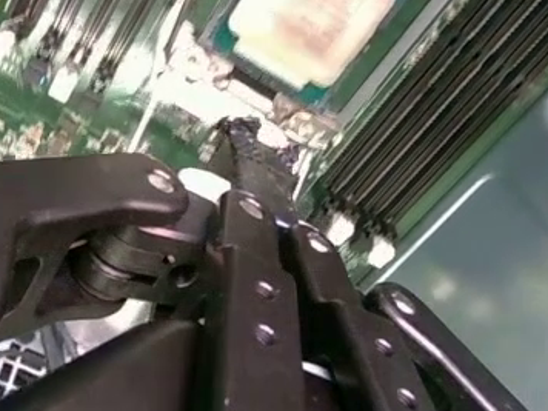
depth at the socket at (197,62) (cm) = 20.6
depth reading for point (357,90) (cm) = 22.3
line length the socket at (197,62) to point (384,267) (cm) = 11.8
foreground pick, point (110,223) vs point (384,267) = point (110,223)
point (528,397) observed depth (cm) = 18.0
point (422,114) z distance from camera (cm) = 22.8
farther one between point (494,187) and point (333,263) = point (494,187)
